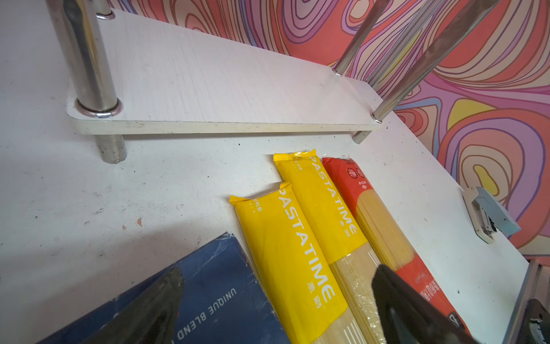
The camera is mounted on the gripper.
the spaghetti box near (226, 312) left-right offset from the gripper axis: left 3.0 cm
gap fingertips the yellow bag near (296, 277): 11.4 cm
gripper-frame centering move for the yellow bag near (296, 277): right 2.2 cm, down 9.1 cm
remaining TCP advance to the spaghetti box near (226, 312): 0.7 cm
